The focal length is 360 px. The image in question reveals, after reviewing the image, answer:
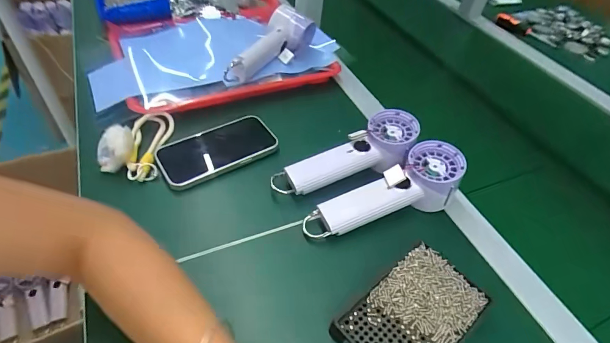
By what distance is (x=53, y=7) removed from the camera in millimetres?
1196

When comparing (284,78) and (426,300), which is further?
(284,78)

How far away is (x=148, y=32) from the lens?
57.2 centimetres

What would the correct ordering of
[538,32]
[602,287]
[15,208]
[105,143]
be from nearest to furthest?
1. [15,208]
2. [105,143]
3. [602,287]
4. [538,32]

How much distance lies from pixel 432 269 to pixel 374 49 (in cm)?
67.8

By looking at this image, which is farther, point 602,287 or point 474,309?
point 602,287

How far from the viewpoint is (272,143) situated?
0.460m

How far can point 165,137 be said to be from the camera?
0.472 meters

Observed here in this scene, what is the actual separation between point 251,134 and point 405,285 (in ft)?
0.859

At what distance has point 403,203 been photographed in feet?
1.313

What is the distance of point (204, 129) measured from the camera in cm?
45.8

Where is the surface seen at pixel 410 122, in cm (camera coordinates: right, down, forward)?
(13.4, -6.2, 45.2)

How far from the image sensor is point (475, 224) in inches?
17.02

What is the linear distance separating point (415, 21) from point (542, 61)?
0.966ft

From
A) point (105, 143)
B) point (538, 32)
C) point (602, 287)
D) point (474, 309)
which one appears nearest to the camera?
point (474, 309)

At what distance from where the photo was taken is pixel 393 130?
0.445 metres

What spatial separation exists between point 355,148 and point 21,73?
1.108 metres

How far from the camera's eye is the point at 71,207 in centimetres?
27.8

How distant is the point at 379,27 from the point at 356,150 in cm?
46.9

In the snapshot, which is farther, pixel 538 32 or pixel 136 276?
pixel 538 32

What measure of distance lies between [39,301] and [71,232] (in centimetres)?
90.5

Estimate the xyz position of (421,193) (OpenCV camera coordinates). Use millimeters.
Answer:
(130, 25, 400)

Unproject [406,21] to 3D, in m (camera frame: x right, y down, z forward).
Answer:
(0.223, -0.329, 0.787)
